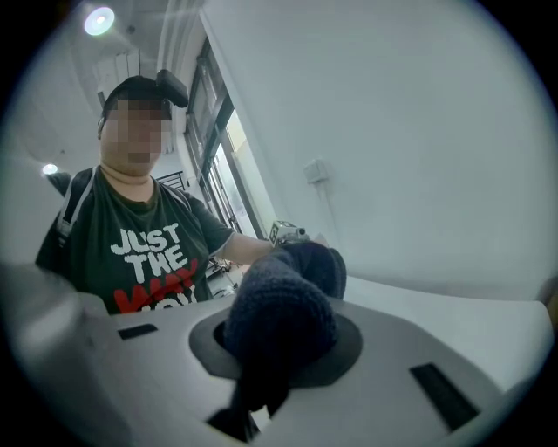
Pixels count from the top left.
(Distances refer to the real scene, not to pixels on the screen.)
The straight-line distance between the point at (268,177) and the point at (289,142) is 10.2 in.
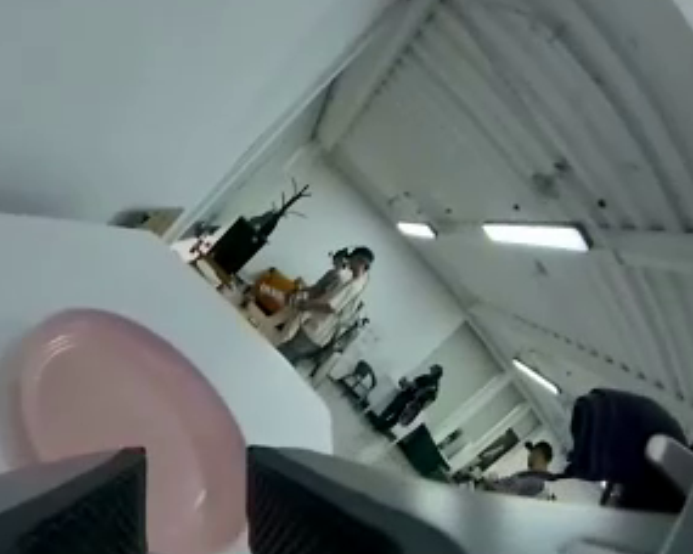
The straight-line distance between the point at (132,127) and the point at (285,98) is 41.3 in.
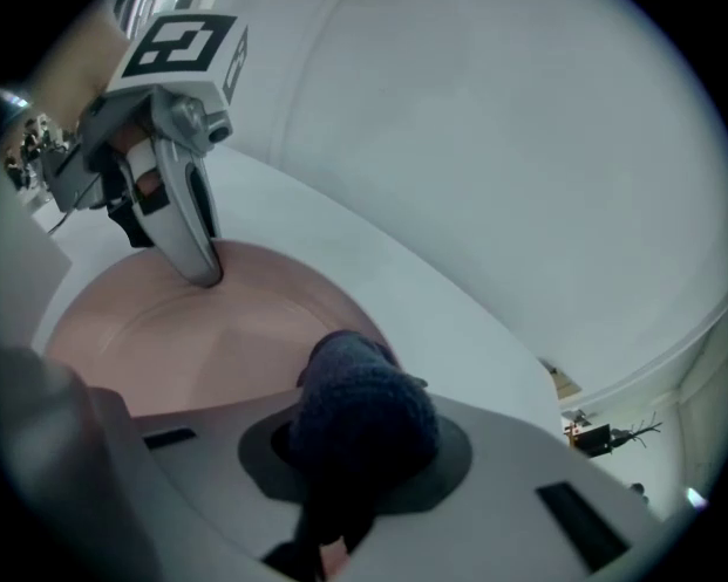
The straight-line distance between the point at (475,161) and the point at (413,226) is 6.8 in.
